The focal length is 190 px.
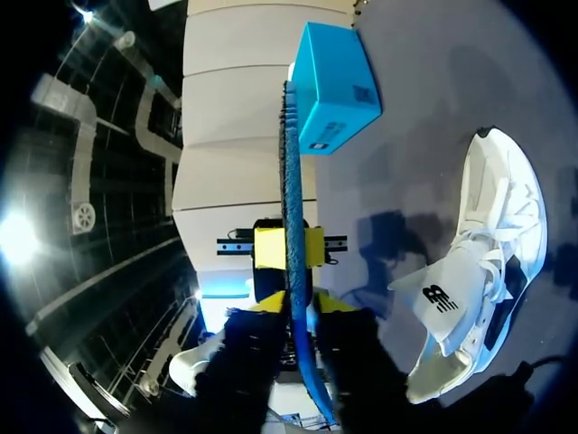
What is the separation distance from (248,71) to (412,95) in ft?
6.133

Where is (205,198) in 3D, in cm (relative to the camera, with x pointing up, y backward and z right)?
(21.1, -151.2, -84.4)

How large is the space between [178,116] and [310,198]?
20.029ft

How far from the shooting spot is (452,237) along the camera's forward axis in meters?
0.204

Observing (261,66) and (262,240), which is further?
(261,66)

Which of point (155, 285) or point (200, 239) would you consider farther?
point (155, 285)

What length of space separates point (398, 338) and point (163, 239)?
6.234m

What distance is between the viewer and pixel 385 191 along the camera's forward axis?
1.204 ft

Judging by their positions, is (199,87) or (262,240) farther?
(199,87)

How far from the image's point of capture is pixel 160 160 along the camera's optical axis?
431.1cm

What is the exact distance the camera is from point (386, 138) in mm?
333

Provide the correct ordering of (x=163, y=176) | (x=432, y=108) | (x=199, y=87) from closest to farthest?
(x=432, y=108) → (x=199, y=87) → (x=163, y=176)

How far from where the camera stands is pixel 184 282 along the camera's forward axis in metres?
5.523

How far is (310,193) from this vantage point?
5.504 feet

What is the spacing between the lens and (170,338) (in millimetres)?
4229

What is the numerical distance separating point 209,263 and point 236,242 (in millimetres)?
1930

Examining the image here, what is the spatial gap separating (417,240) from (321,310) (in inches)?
10.53

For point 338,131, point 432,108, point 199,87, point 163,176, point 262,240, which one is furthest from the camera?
point 163,176

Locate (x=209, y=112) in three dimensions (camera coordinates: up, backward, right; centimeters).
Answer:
(110.3, -151.4, -92.8)

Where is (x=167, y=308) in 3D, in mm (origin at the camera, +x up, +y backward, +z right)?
(-2738, -4472, -4255)

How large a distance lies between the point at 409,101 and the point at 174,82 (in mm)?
6774

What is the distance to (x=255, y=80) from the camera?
1462 mm

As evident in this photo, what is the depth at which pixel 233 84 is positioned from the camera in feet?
4.686
